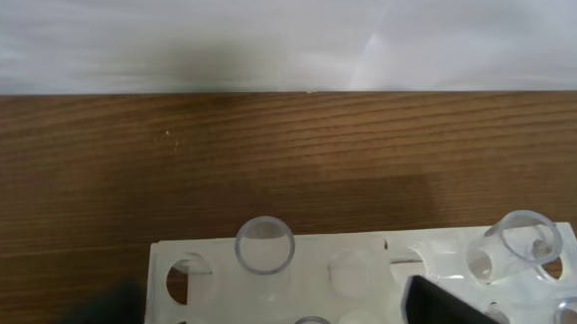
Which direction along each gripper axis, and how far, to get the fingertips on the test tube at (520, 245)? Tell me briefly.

Move the gripper 88 millimetres to the right, 2 millimetres up and 27 millimetres forward.

